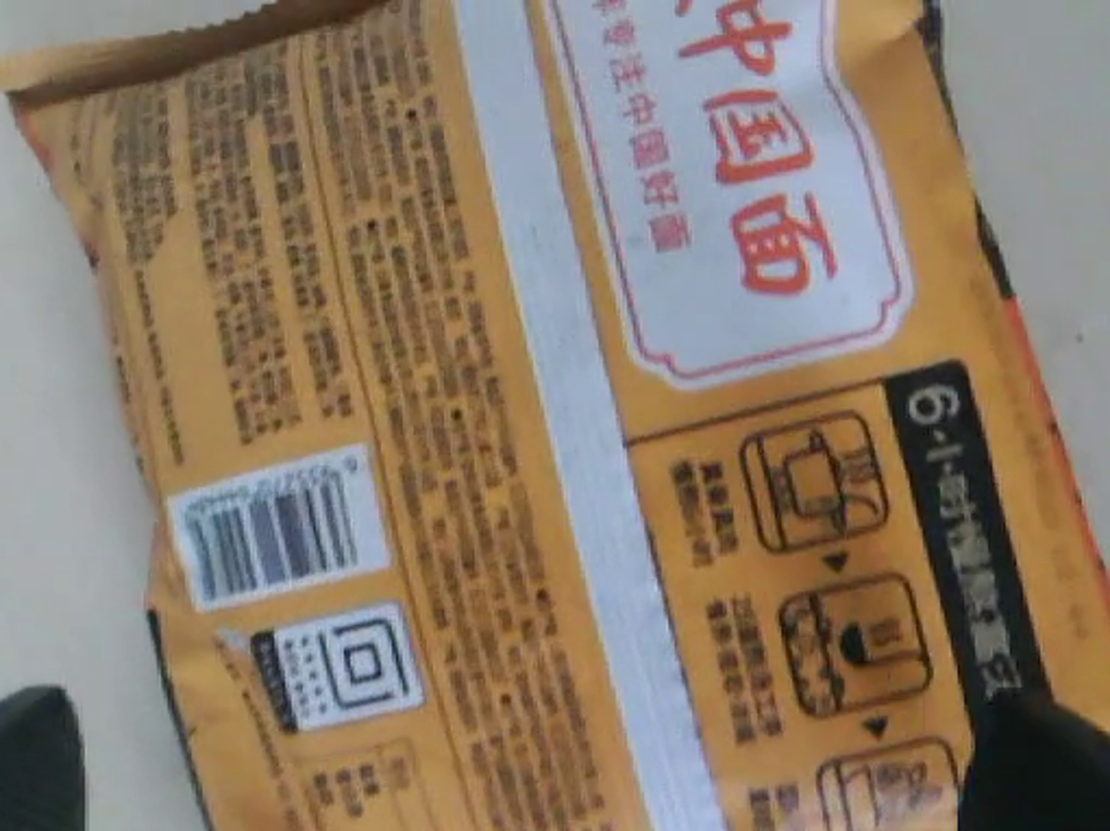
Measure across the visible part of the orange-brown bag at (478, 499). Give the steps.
Real size ≈ 12.4 cm
Edge pixels: (152, 580), (1035, 363)
Size in the image = √((1035 − 152)² + (580 − 363)²) = 909 px
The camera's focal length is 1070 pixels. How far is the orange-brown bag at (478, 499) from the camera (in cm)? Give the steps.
Depth = focal length × real size / size in the image = 1070 × 12.4 / 909 = 14.6 cm
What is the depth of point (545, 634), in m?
0.136
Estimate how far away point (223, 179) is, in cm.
15.1
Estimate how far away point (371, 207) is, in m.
0.144
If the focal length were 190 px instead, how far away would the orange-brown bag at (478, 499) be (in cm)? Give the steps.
Depth = focal length × real size / size in the image = 190 × 12.4 / 909 = 2.6 cm
